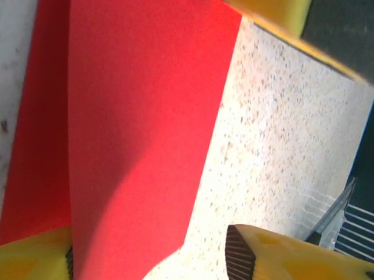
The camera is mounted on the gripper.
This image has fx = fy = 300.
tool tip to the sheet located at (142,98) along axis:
3.4 cm
